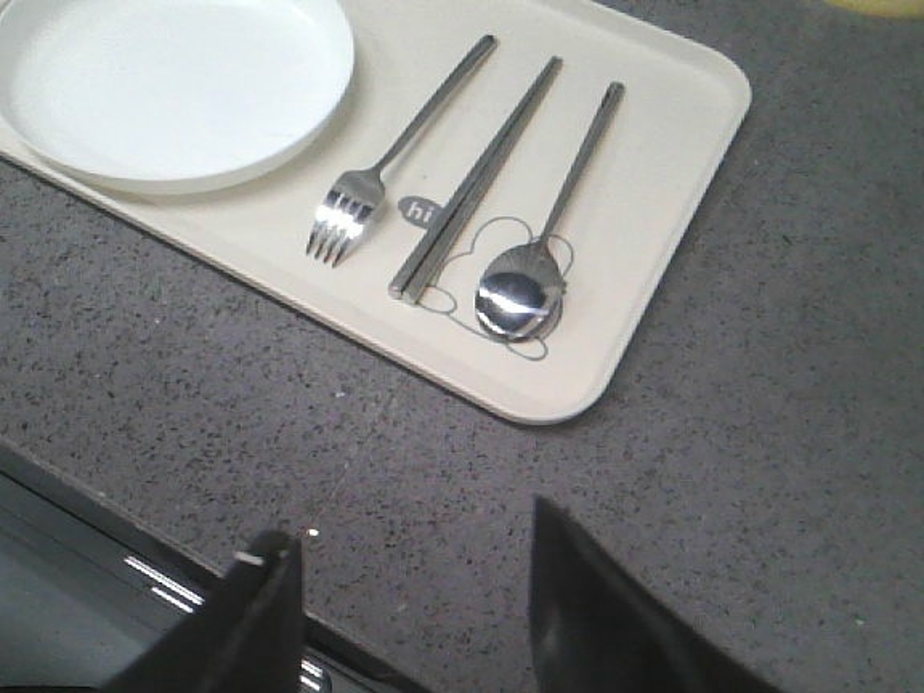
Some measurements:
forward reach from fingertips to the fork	28 cm.
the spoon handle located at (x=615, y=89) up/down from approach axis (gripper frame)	6 cm up.
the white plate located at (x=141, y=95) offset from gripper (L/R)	14 cm to the left.
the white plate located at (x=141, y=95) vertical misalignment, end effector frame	6 cm up.
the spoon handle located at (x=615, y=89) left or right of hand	Right.
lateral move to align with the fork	3 cm to the left.
